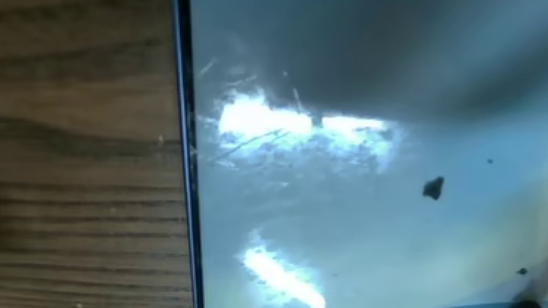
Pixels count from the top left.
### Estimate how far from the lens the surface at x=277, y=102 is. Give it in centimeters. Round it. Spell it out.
seven centimetres

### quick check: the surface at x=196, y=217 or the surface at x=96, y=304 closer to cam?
the surface at x=196, y=217

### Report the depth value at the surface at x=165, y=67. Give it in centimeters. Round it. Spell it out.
seven centimetres

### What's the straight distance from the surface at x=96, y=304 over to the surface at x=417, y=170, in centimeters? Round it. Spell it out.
eight centimetres

